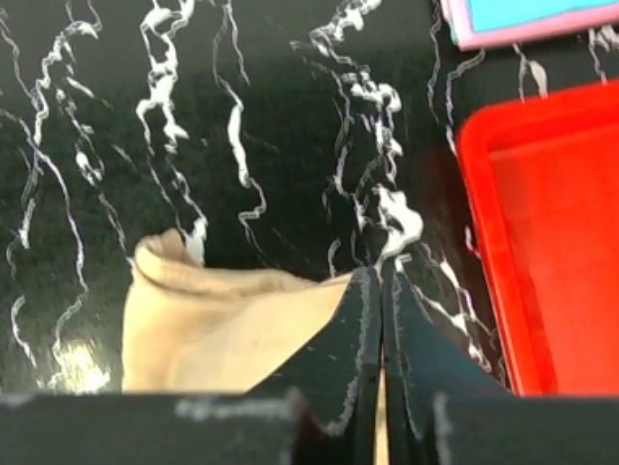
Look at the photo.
Where along the depth axis is the spot at pixel x=558, y=69, counting from the camera, in centimeters? No need to be exact. Spell it out.
Answer: forty centimetres
Depth estimate for the spot at pixel x=0, y=114, please. Answer in centimeters. No need to be exact. Spell it out.
Answer: forty centimetres
Please tell me the depth of the spot at pixel x=86, y=379 as seen from the camera. Answer in centimeters. No need to be exact. Spell it out.
Answer: forty centimetres
What distance separates the spot at pixel x=470, y=104 from the camera, in centimeters? No need to be exact. Spell it out.
Answer: forty centimetres
